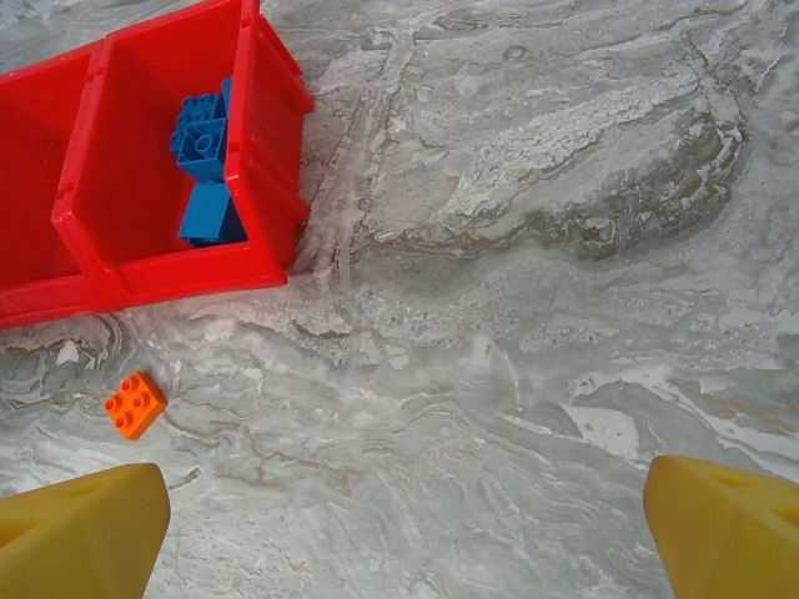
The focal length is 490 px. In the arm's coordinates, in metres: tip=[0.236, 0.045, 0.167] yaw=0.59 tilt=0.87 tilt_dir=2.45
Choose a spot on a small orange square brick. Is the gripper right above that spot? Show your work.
Small orange square brick: at (135, 404)
Going straight down, the gripper lands at: (513, 487)
Error right in the picture ≈ -0.226 m
Error up in the picture ≈ 0.052 m
Picture right, in the arm's axes = (cos(yaw), sin(yaw)) = (cos(0.59), sin(0.59)) = (0.831, 0.556)
Picture up, in the arm's axes = (-sin(yaw), cos(yaw)) = (-0.556, 0.831)
Move = error right × picture right + error up × picture up = -0.226 × (0.831, 0.556) + 0.052 × (-0.556, 0.831) = (-0.217, -0.082) m
Goal = tip + move = (0.236, 0.045) + (-0.217, -0.082) = (0.019, -0.037) m
Length of the move = √((-0.217)² + (-0.082)²) = 0.232 m
Lined up (within 0.02 m)? 0.232 ≥ 0.02, so no
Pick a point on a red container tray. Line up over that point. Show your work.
Red container tray: at (262, 75)
Going straight down, the gripper lands at: (513, 487)
Error right in the picture ≈ -0.113 m
Error up in the picture ≈ 0.227 m
Picture right, in the arm's axes = (cos(yaw), sin(yaw)) = (cos(0.59), sin(0.59)) = (0.831, 0.556)
Picture up, in the arm's axes = (-sin(yaw), cos(yaw)) = (-0.556, 0.831)
Move = error right × picture right + error up × picture up = -0.113 × (0.831, 0.556) + 0.227 × (-0.556, 0.831) = (-0.220, 0.126) m
Goal = tip + move = (0.236, 0.045) + (-0.220, 0.126) = (0.016, 0.171) m
Length of the move = √((-0.220)² + 0.126²) = 0.254 m
Already lined up (within 0.02 m)? 0.254 ≥ 0.02, so no
